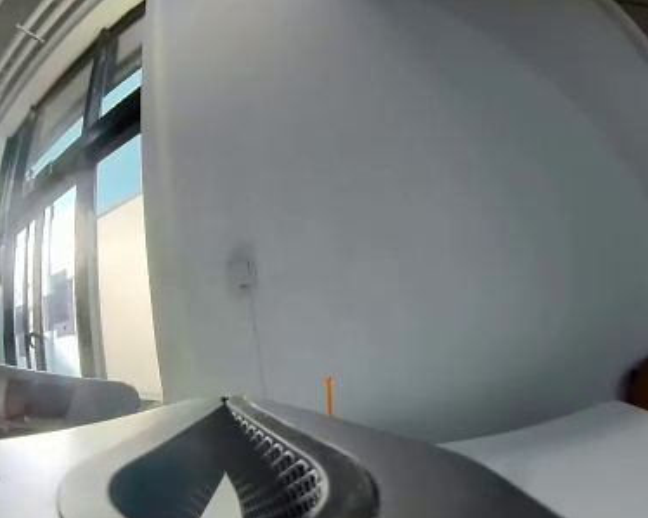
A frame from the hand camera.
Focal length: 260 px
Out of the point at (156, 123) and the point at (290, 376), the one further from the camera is the point at (156, 123).
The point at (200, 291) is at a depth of 77.5 cm.
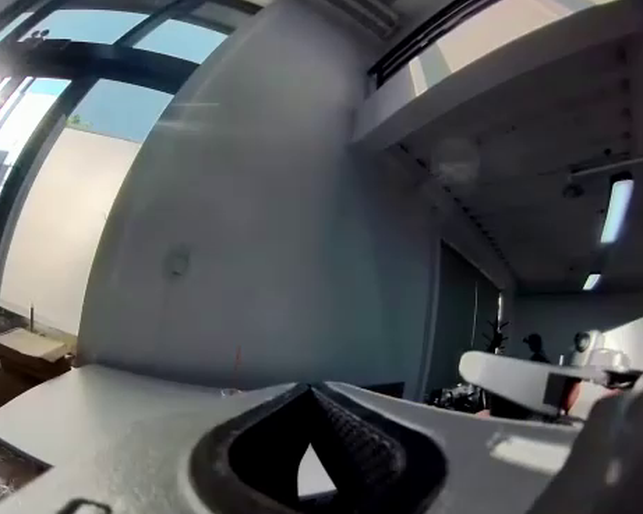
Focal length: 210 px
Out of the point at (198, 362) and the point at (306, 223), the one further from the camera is the point at (306, 223).
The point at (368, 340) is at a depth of 132.2 cm.
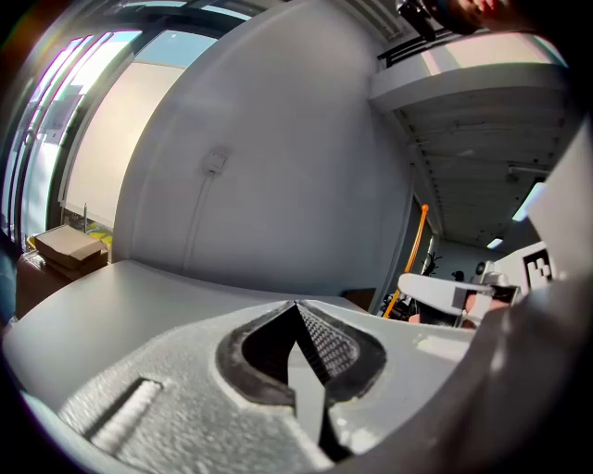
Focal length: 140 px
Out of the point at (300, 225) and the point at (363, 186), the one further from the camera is the point at (363, 186).
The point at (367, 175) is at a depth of 99.1 cm.
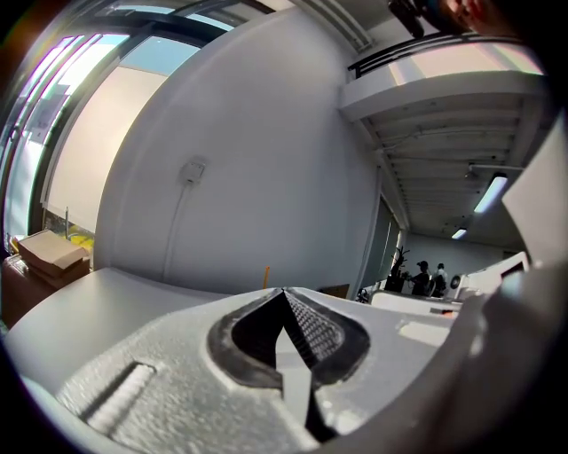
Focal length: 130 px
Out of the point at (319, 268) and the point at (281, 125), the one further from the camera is the point at (319, 268).
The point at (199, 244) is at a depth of 55.2 cm.
